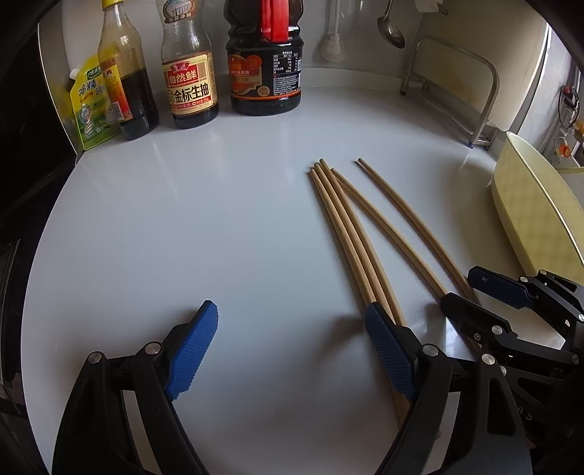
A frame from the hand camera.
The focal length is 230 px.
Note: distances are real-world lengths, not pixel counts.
How far would I have to move to get from the point at <454, 288> to the point at <269, 249> in a straight line?
Roughly 13.9 centimetres.

How far are the point at <438, 346> and the point at <227, 243> from each other?
Roughly 15.8 centimetres.

Are the camera and the point at <454, 288> more than 6.9 centimetres apart? (yes/no)
Yes.

which one closer to camera, the point at <438, 346> or the point at <395, 420>?
The point at <395, 420>.

